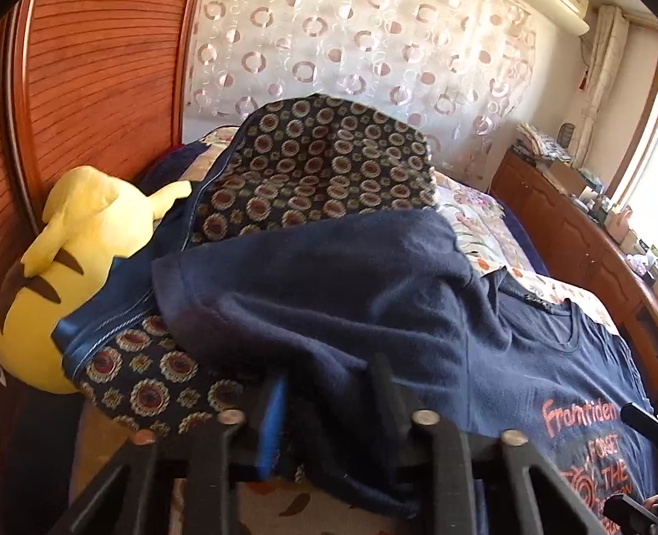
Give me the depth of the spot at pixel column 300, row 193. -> The camera is 19.9 centimetres from the spot at pixel column 300, row 193.
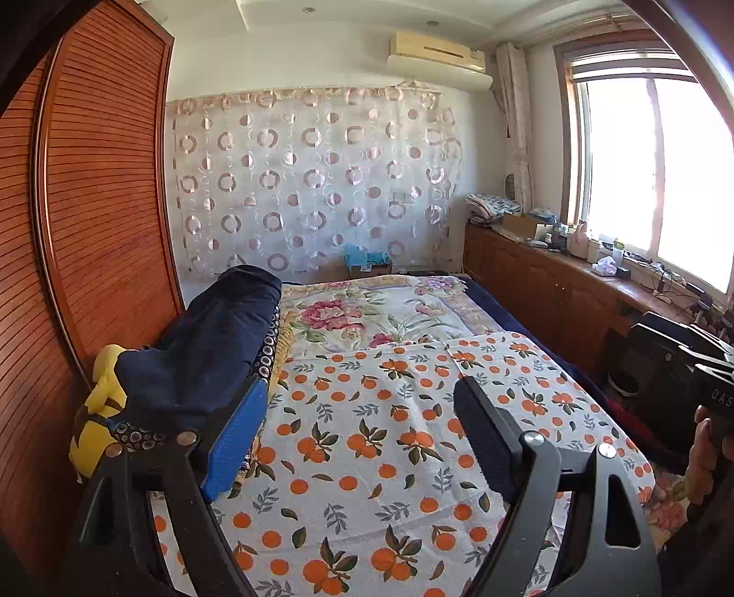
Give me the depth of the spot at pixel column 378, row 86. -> The camera is 165.7 centimetres from the spot at pixel column 378, row 86.
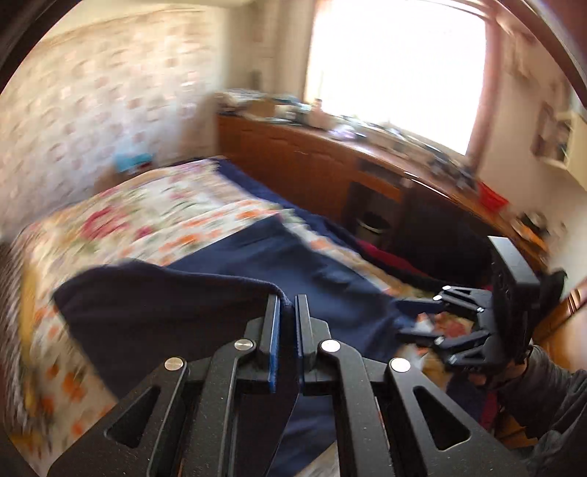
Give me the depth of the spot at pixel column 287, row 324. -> The camera is 11.9 centimetres from the spot at pixel column 287, row 324.
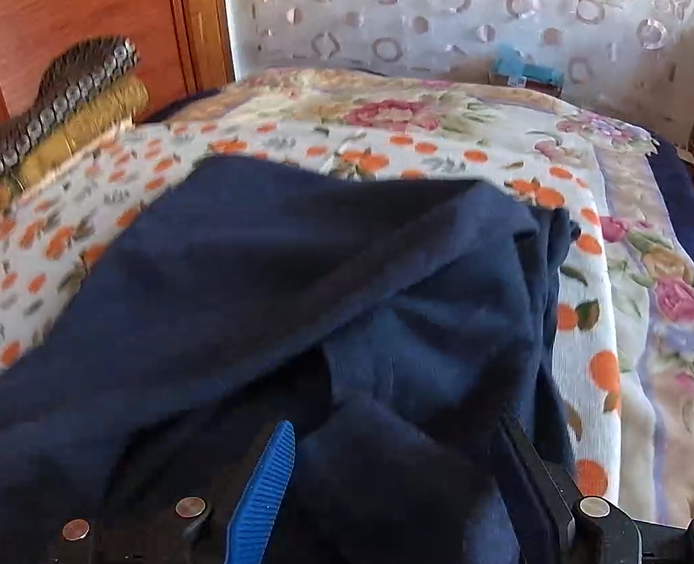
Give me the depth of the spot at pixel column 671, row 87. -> The camera is 130.6 centimetres from the spot at pixel column 671, row 87.
